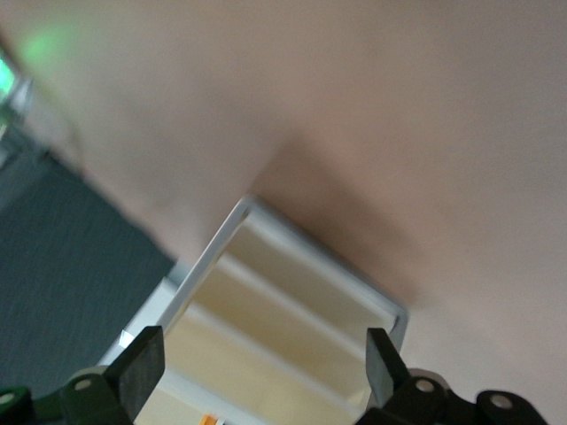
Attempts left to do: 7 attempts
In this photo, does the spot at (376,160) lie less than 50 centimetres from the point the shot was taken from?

Yes

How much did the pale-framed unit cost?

Can't tell from the photo.

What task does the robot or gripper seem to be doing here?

It seems to be reaching toward a small storage unit, though the exact task isn't clear.

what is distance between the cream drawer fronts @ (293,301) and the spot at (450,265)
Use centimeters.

18.3

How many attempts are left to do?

There are 7 attempts left to do.

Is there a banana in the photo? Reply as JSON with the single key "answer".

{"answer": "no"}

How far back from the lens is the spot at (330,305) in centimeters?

46.7

